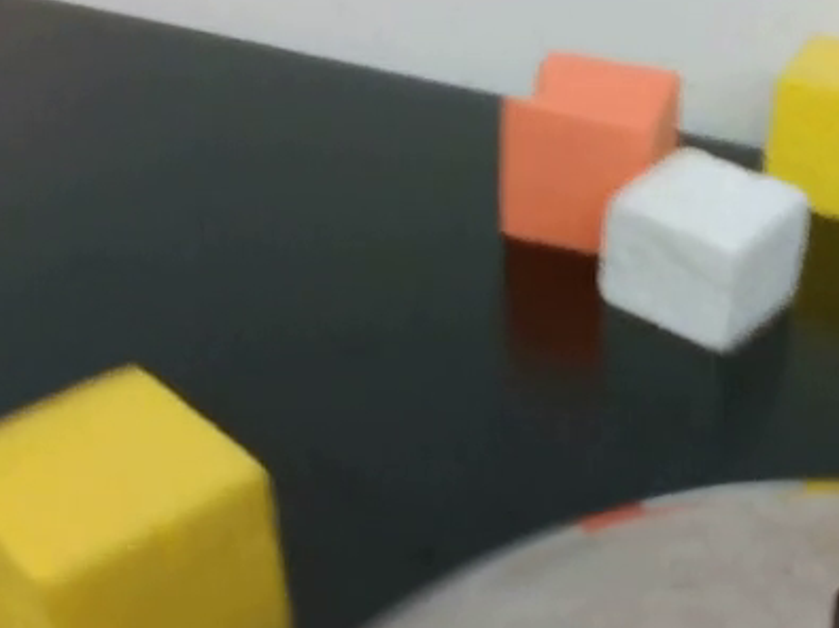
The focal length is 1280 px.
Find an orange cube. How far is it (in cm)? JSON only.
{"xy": [585, 149], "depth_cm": 30.8}
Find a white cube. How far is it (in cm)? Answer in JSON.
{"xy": [704, 247], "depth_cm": 28.1}
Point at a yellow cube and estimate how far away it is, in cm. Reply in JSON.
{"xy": [107, 539], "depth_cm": 17.5}
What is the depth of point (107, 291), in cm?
29.5
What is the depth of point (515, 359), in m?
0.28
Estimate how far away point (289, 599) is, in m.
0.22
